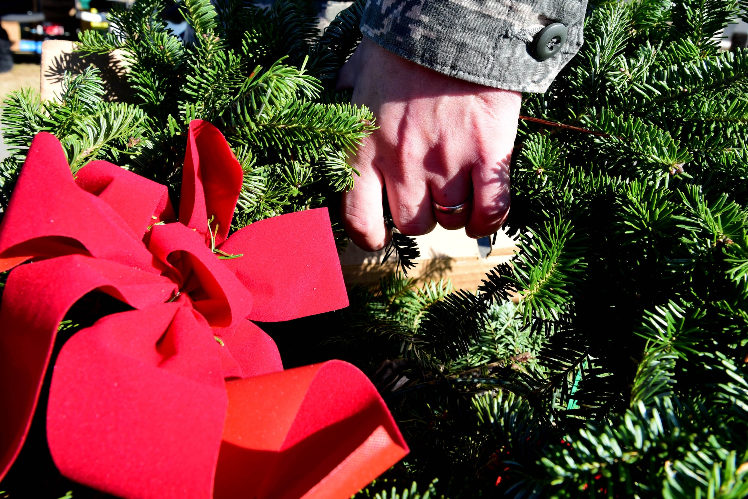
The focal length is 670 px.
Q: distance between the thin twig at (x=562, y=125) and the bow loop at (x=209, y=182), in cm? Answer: 21.2 cm
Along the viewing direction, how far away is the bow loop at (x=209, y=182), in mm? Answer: 347 mm
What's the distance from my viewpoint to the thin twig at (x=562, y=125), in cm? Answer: 40.8 cm
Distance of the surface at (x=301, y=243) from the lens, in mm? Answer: 357 mm
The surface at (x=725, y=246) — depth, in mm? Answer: 327 mm
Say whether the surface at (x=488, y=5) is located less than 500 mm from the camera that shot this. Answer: Yes
